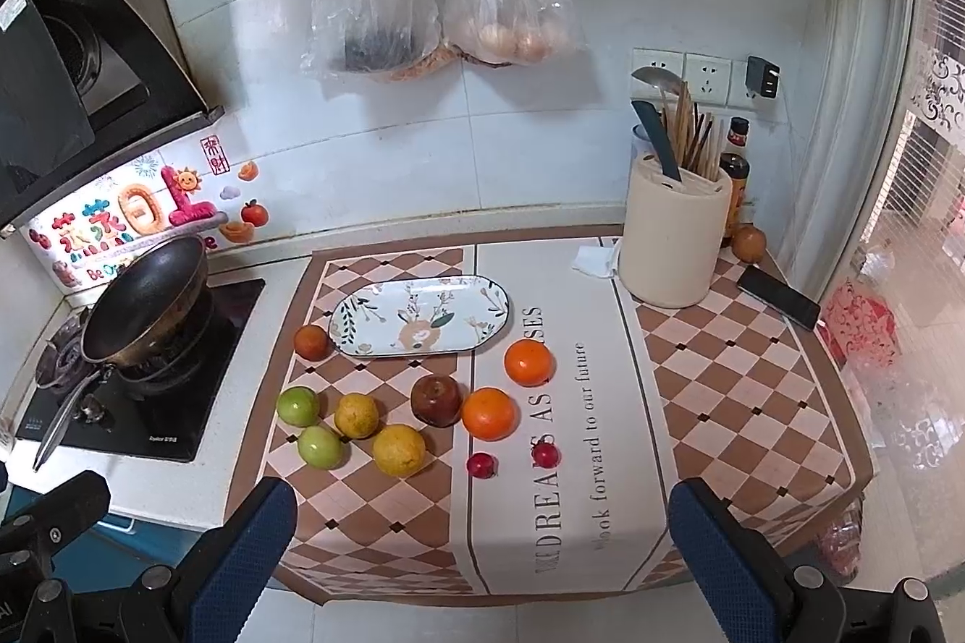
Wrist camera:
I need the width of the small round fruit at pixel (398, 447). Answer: 6.1 cm
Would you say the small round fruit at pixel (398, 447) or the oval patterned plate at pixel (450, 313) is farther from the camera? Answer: the oval patterned plate
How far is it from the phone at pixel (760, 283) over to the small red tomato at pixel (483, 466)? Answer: 55.8 cm
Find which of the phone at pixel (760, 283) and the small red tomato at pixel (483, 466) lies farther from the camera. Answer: the phone
